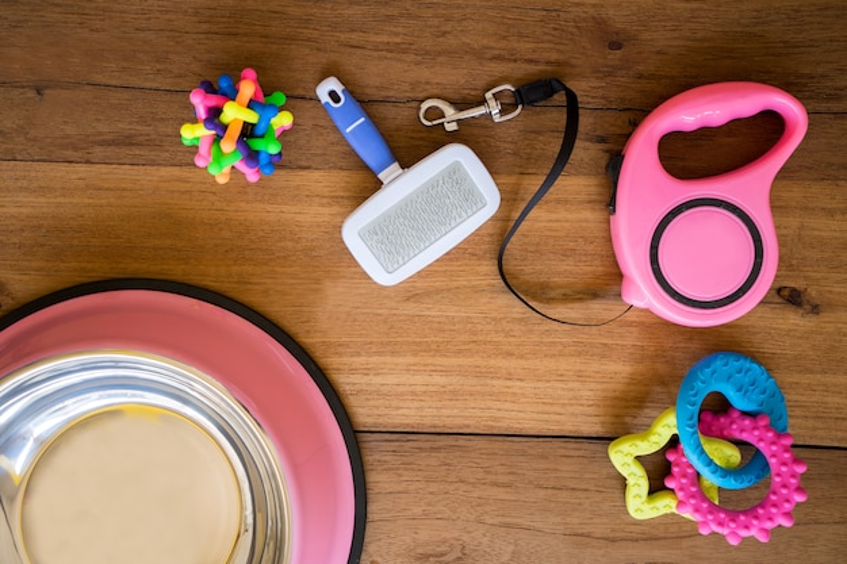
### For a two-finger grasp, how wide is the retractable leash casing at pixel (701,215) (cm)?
10 cm

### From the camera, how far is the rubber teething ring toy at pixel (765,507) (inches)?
28 in

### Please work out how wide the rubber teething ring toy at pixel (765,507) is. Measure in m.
0.08 m

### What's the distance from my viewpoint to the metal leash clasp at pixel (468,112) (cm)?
73 cm

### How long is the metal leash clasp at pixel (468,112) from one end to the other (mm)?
67 mm

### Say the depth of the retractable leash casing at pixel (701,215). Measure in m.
0.72 m

